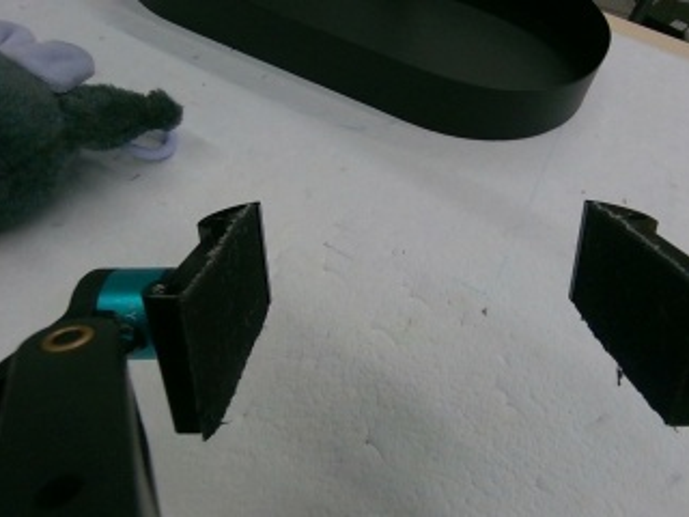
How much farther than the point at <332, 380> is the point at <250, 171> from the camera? 52 mm
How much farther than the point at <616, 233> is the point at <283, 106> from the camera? 141 mm
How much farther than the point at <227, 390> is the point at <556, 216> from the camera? 111 mm
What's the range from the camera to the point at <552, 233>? 195 mm
